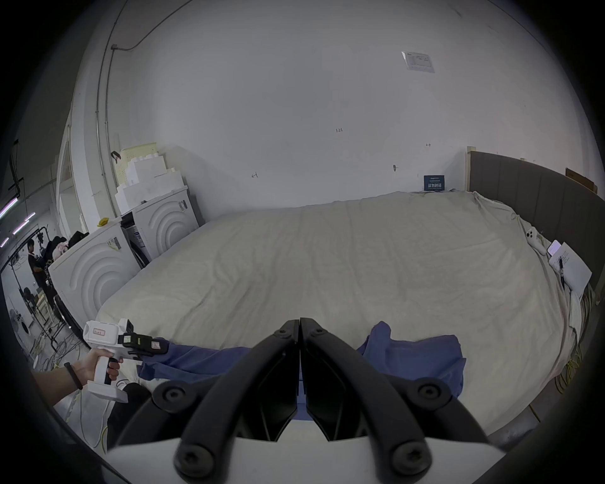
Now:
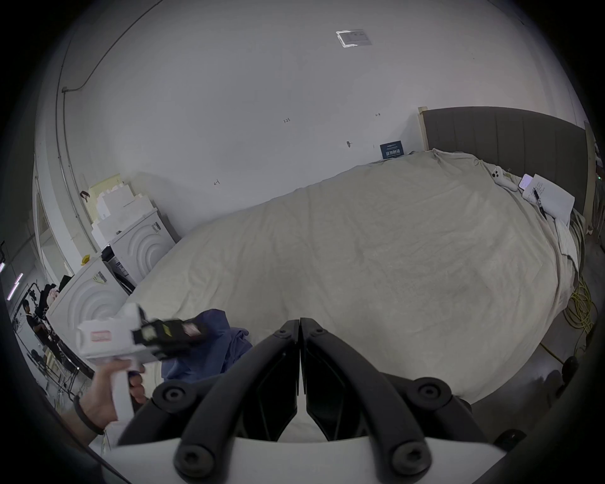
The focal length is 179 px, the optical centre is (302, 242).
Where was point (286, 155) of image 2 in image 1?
[331, 165]
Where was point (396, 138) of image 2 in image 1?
[440, 172]
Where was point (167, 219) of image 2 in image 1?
[196, 199]
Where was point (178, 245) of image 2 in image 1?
[201, 229]
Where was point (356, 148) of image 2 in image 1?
[400, 173]
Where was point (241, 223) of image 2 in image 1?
[275, 224]
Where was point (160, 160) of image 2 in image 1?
[200, 140]
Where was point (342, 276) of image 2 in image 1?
[384, 312]
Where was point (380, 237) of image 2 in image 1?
[422, 278]
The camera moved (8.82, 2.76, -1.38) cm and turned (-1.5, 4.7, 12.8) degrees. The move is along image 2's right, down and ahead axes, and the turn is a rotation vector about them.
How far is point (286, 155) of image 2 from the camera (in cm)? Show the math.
Same point in image 1: (331, 165)
Lens distortion: too large to triangulate
Depth ≈ 110.8 cm
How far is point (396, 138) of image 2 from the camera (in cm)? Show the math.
Same point in image 1: (440, 172)
Lens distortion: too large to triangulate
Depth ≈ 102.2 cm
